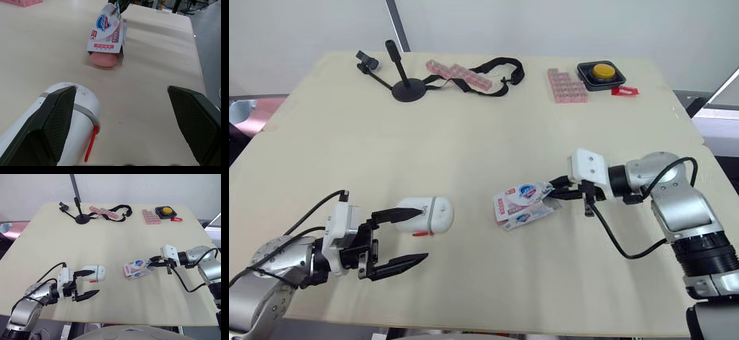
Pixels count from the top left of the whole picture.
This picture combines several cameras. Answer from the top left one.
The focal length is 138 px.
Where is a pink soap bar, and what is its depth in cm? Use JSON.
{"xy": [104, 60], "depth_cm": 22.9}
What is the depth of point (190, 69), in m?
0.278
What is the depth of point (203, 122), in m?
0.065
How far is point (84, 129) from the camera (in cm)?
11.4
